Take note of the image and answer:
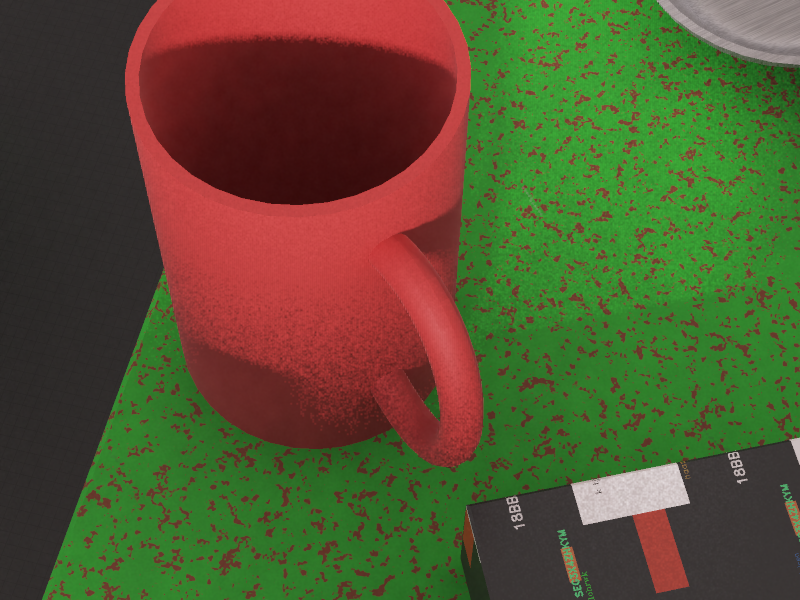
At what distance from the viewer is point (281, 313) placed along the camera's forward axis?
0.381m

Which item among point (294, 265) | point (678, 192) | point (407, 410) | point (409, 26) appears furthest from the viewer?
point (678, 192)

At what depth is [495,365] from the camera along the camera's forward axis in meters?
0.457

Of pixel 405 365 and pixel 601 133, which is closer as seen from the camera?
pixel 405 365

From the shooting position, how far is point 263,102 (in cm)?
42.7

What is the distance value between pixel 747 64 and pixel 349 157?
5.39 inches

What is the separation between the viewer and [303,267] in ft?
1.189

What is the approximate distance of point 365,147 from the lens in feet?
1.456

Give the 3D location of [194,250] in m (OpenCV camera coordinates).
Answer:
(-0.046, -0.011, 0.372)

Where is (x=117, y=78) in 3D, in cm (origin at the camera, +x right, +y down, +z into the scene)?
(-26.9, -21.1, 159.2)

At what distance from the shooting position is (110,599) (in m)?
0.423

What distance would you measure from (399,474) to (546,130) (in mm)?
119

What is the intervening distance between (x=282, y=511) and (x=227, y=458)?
0.84 inches

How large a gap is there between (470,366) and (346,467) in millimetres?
92

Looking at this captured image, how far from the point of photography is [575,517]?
396 millimetres

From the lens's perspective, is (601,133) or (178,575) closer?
(178,575)

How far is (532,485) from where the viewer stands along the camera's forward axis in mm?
440
